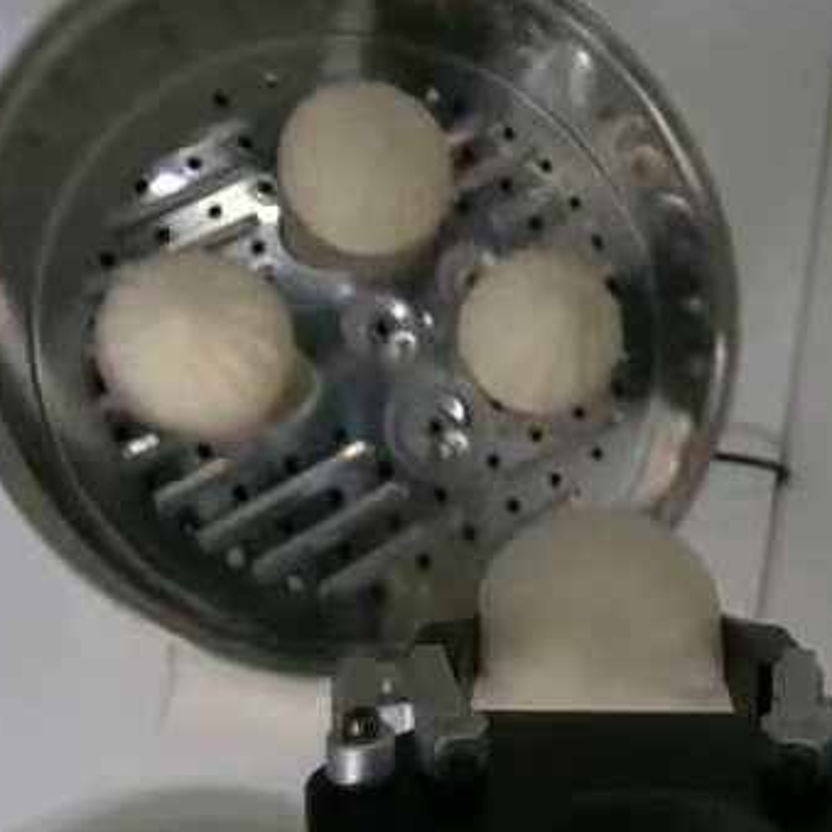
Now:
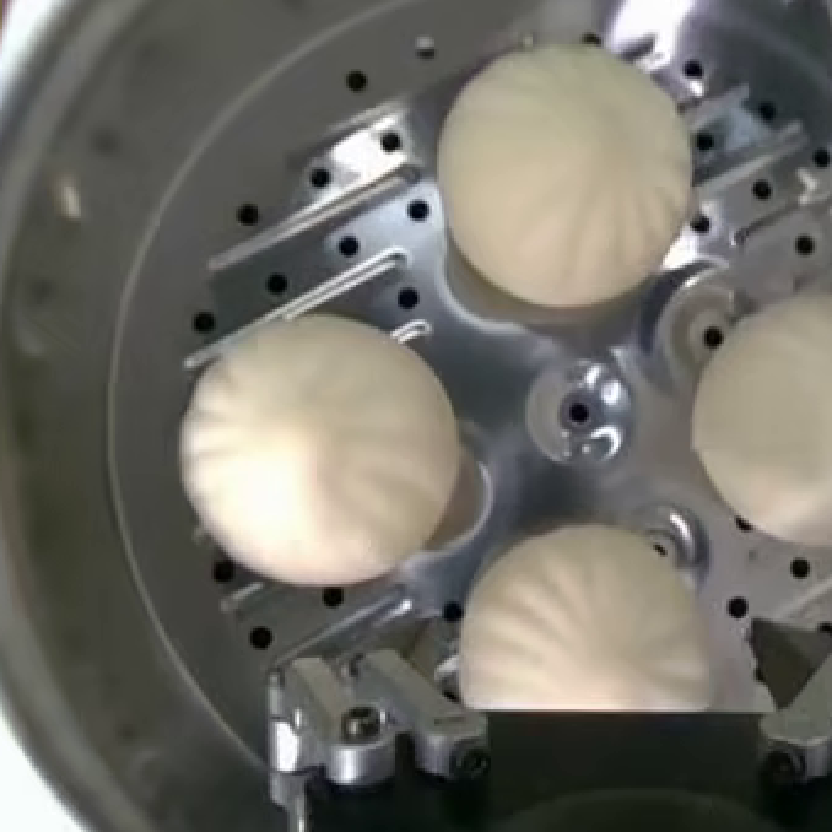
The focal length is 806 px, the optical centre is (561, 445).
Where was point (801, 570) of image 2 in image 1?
[536, 435]
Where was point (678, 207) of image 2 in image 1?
[445, 194]
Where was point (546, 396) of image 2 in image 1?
[358, 316]
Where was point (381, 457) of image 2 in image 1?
[242, 334]
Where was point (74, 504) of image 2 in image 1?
[17, 372]
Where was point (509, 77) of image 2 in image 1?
[328, 102]
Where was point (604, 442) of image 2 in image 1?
[404, 343]
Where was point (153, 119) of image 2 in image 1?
[77, 114]
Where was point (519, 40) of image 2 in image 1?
[331, 76]
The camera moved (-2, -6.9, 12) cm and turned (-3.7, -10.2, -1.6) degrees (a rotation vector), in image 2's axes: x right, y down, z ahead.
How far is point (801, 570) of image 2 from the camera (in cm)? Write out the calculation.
In image 1: (536, 435)
Lens distortion: small
Without the rotation = (536, 435) rotated by (3.7, 10.2, 1.6) degrees = (682, 384)
Shift in y = 384 - 570 = -186 px
Pixels from centre = 384 - 445 = -61 px
Depth = (focal length × move down - pixels from centre × move ahead) / shift = (806 × (-6.9) - (-61) × 12) / (-186) = (-5561.4 - (-732)) / (-186) = -4829.4 / (-186) = 26.0 cm
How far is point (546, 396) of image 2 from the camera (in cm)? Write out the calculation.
In image 1: (358, 316)
Lens distortion: small
Without the rotation = (358, 316) rotated by (3.7, 10.2, 1.6) degrees = (508, 263)
Shift in y = 263 - 396 = -133 px
Pixels from centre = 263 - 445 = -182 px
Depth = (focal length × move down - pixels from centre × move ahead) / shift = (806 × (-6.9) - (-182) × 12) / (-133) = (-5561.4 - (-2184)) / (-133) = -3377.4 / (-133) = 25.4 cm
